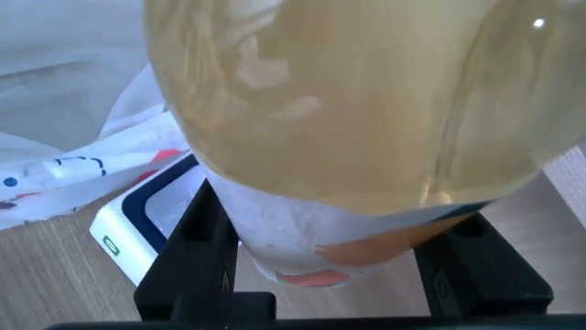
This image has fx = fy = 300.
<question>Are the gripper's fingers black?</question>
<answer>Yes, they're black.</answer>
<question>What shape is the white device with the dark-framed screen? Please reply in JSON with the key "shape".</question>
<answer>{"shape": "rectangular with rounded corners"}</answer>
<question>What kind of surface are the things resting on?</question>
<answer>They're on a brownish surface that looks like wood.</answer>
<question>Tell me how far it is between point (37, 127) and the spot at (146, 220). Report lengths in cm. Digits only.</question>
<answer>12.4</answer>
